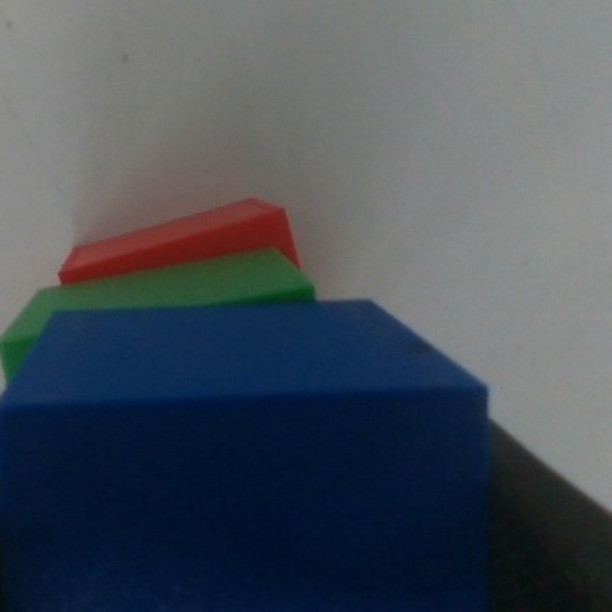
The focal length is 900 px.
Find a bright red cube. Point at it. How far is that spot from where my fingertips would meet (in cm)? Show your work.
Where the fingertips would meet: pixel (233, 489), depth ≈ 11.9 cm
Bright red cube: pixel (175, 243), depth ≈ 21.3 cm
Ahead = object depth - fingertip depth = 21.3 - 11.9 = 9.4 cm
Right of the fingertips ≈ -1.1 cm
Down from the fingertips ≈ -3.4 cm
Distance = √(ahead² + right² + down²) = √(9.4² + (-1.1)² + (-3.4)²) = 10.1 cm
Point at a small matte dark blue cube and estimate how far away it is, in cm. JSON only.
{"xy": [243, 454], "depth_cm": 9.4}
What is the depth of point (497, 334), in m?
0.244
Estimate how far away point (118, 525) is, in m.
0.093
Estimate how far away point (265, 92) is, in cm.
23.2
